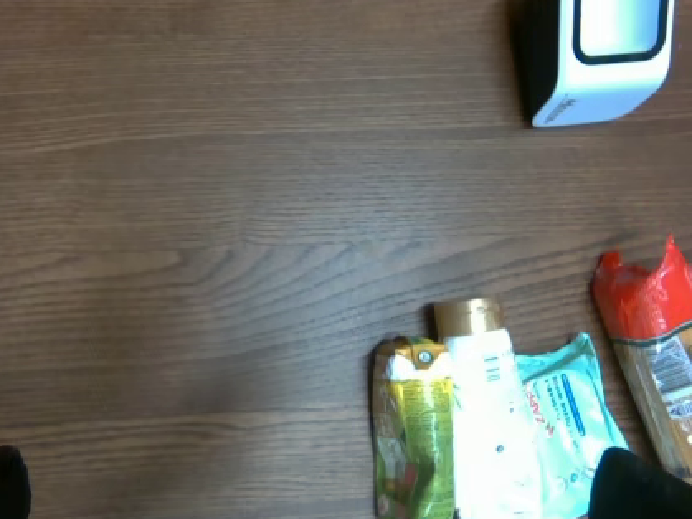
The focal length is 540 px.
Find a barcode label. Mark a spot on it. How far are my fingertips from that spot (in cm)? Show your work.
Where the fingertips would meet: at (295, 477), depth ≈ 9.5 cm
Barcode label: at (671, 362), depth ≈ 39.5 cm
Forward = object depth − fingertip depth = 39.5 − 9.5 = 30.0 cm
Right of the fingertips ≈ 27.6 cm
Down from the fingertips ≈ 2.2 cm
Total distance = √(forward² + right² + down²) = √(30.0² + 27.6² + 2.2²) = 40.8 cm
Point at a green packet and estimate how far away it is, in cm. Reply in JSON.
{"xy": [415, 367], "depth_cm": 36.1}
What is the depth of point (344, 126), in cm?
42.8
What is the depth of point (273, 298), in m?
0.41
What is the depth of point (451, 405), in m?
0.37
